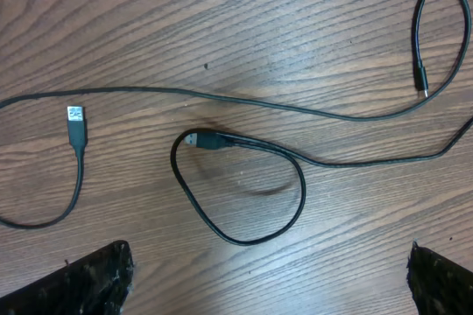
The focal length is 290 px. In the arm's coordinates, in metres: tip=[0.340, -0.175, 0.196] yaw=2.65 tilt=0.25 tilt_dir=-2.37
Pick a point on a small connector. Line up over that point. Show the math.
Small connector: pixel (76, 122)
Spot straight below the gripper: (259, 148)
Error right in the image ≈ -0.173 m
Error up in the image ≈ 0.026 m
Image right, in the arm's axes = (cos(yaw), sin(yaw)) = (cos(2.65), sin(2.65)) = (-0.882, 0.472)
Image up, in the arm's axes = (-sin(yaw), cos(yaw)) = (-0.472, -0.882)
Move = error right × image right + error up × image up = -0.173 × (-0.882, 0.472) + 0.026 × (-0.472, -0.882) = (0.140, -0.105) m
New position = tip + move = (0.340, -0.175) + (0.140, -0.105) = (0.480, -0.280) m
Length of the move = √(0.140² + (-0.105)²) = 0.175 m
Already lined up (within 0.02 m)? 0.175 ≥ 0.02, so no
